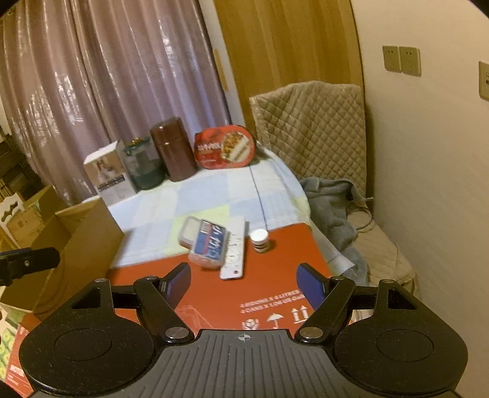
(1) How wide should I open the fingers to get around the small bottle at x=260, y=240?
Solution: 3.3 cm
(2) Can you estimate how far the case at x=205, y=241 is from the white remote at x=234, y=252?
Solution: 5.6 cm
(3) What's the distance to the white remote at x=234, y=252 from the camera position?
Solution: 41.1 cm
